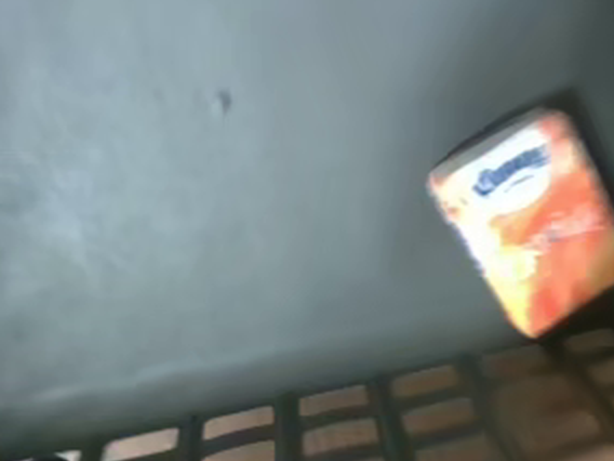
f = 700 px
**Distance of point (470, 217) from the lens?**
The range from the camera to point (470, 217) is 257 mm.

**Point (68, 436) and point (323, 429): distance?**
Measured point to point, point (68, 436) and point (323, 429) are 99 mm apart.

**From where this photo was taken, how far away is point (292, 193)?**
Point (292, 193) appears at a camera distance of 272 mm.

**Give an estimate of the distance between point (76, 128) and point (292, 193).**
Taking depth into account, point (76, 128) and point (292, 193) are 79 mm apart.

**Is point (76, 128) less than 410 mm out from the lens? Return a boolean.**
True

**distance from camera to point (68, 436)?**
In camera coordinates, point (68, 436) has a depth of 280 mm.

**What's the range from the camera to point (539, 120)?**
The depth of point (539, 120) is 254 mm.

